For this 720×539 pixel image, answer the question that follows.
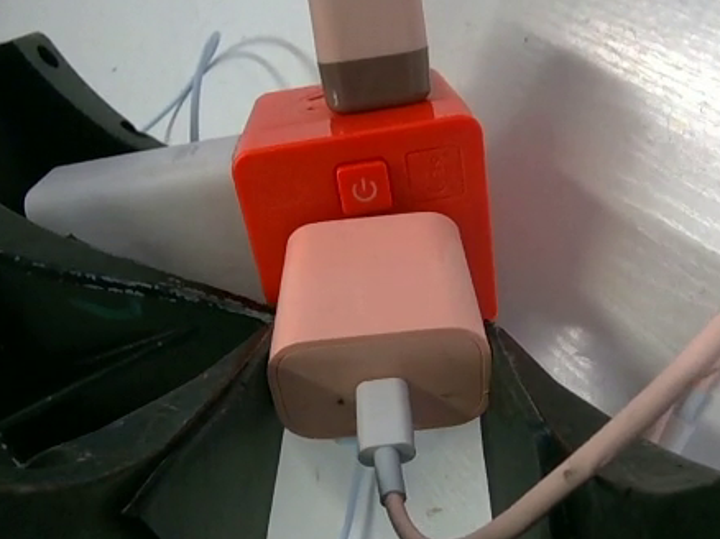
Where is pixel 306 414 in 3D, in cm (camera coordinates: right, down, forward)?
(-1.0, 2.9, 12.9)

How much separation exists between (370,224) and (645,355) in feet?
0.291

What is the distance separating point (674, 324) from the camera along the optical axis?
16.9 cm

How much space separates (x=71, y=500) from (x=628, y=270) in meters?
0.159

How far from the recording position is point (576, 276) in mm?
190

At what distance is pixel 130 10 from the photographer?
394 millimetres

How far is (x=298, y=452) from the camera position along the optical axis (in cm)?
27.2

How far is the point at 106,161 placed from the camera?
170 millimetres

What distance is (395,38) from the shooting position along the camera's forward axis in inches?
5.81

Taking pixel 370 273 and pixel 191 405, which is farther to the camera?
pixel 370 273

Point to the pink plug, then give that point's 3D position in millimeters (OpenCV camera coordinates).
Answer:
[380, 321], at (4, 10, 123)

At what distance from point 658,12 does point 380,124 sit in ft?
0.308

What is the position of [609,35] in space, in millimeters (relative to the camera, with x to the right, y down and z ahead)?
(74, -70, 186)

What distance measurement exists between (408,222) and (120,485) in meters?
0.092

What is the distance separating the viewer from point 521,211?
8.01 inches

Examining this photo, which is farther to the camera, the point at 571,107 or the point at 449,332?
the point at 571,107

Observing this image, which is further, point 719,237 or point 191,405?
point 719,237

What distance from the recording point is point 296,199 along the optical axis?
150mm
